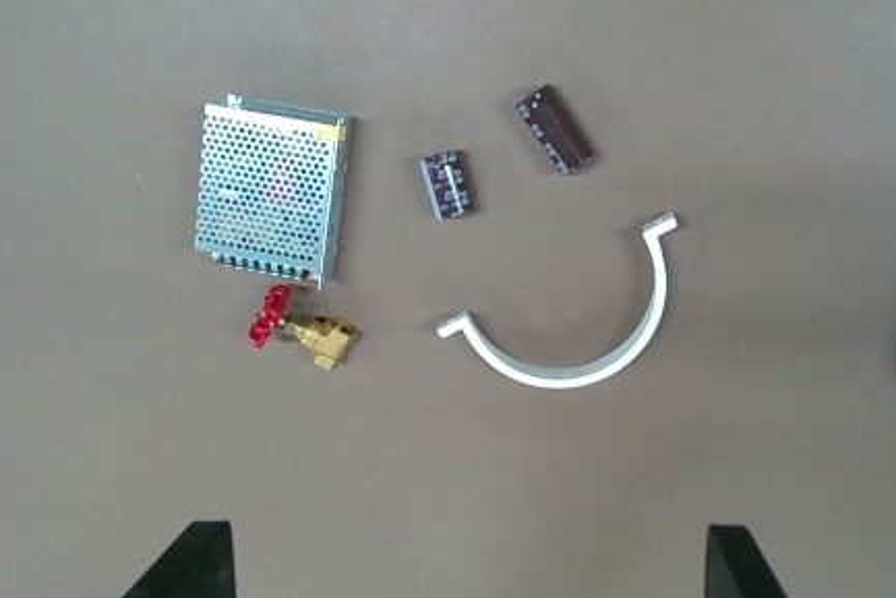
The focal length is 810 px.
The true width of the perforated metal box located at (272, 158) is 10.5 cm.
